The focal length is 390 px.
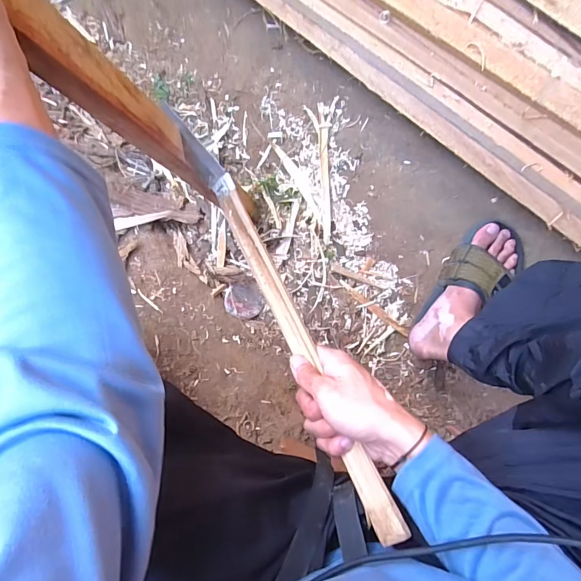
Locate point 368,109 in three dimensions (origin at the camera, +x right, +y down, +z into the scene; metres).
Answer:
(0.138, -0.318, 0.684)

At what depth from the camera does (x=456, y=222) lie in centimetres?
66.6

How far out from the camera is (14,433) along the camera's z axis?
19.8cm

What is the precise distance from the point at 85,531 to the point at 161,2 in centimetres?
92.1

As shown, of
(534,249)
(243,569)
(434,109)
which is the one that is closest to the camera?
(243,569)

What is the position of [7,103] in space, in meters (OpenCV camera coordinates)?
(-0.191, -0.126, 0.261)

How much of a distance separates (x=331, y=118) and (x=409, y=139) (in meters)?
0.145

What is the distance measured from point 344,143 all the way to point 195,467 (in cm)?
58.6

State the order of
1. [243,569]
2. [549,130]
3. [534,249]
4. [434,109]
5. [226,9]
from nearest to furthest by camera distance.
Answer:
[243,569], [549,130], [434,109], [534,249], [226,9]

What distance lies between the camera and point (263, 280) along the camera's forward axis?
441mm

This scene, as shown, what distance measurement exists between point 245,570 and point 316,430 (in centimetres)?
13.1

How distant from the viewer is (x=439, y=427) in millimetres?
741

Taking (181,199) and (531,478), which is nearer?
(531,478)

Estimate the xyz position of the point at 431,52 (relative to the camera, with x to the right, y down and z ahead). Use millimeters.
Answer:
(187, -315, 513)

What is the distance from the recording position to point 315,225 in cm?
74.7

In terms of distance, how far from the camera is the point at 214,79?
2.552ft

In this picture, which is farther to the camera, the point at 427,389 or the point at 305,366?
the point at 427,389

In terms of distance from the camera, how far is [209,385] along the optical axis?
67.9cm

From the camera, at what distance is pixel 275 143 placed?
2.483ft

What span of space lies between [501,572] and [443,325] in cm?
35.2

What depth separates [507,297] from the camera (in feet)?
1.808

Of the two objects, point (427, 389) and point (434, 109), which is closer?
point (434, 109)

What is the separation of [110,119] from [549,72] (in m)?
0.509
